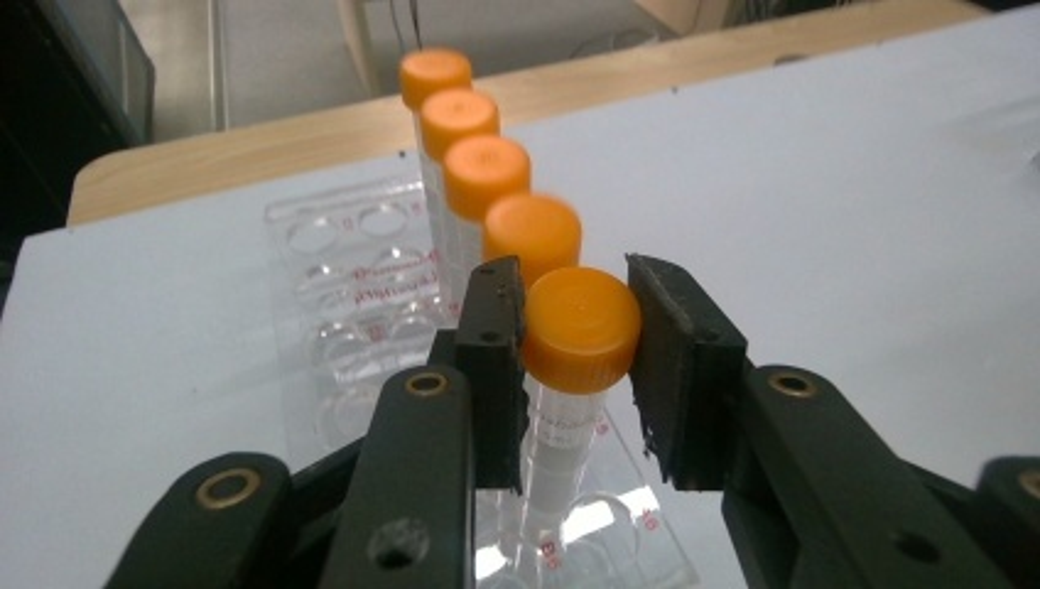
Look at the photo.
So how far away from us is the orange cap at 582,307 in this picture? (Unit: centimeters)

Around 8.8 centimeters.

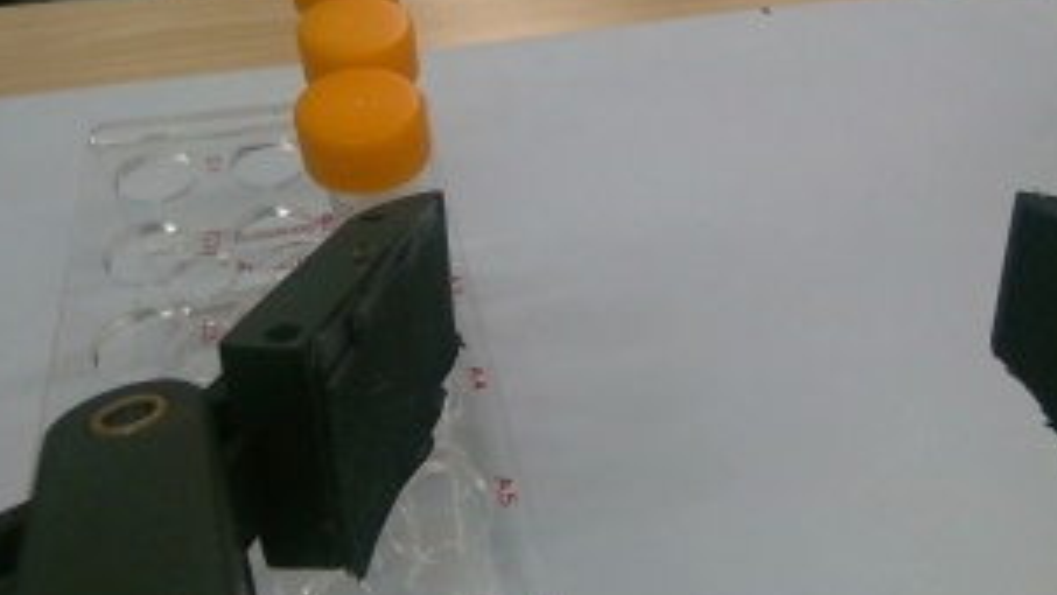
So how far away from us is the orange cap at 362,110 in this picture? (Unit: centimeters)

Around 12.3 centimeters.

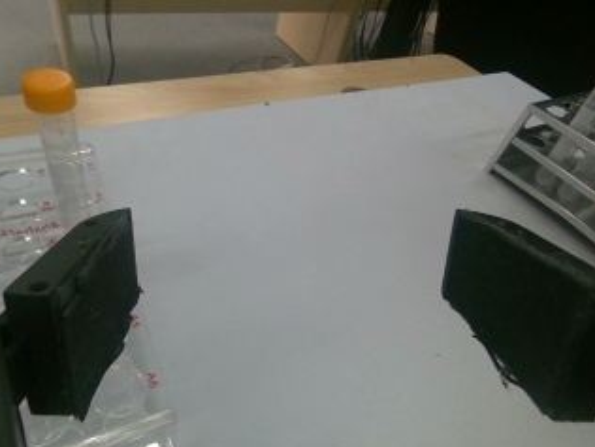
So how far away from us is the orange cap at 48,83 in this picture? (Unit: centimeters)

Around 17.0 centimeters.

